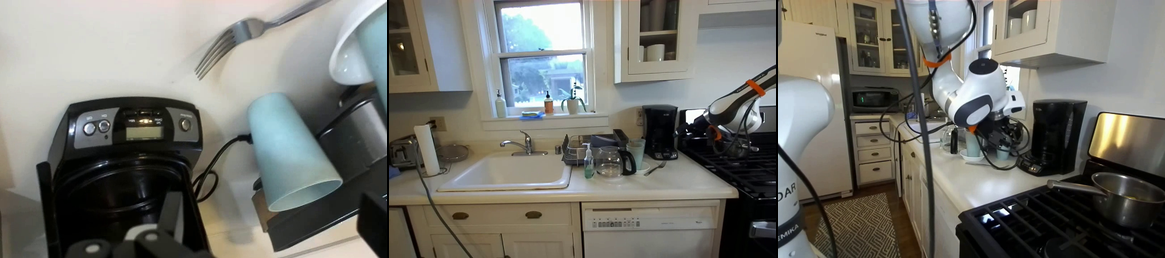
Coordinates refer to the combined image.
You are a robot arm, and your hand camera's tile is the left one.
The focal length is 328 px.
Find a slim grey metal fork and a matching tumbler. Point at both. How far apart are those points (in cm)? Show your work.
Slim grey metal fork: at (250, 30), depth: about 28.9 cm
Matching tumbler: at (292, 152), depth: about 36.1 cm
Gap across the image: about 11.9 cm
Depth gap = 36.1 - 28.9 = 7.2 cm
Total distance = sqrt(gap across the image^2 + depth gap^2) = sqrt(11.9^2 + 7.2^2) = 13.9 cm
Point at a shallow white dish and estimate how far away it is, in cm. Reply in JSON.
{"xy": [345, 66], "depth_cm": 34.8}
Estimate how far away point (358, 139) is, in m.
0.379
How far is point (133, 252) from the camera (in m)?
0.113
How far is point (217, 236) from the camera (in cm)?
61.3
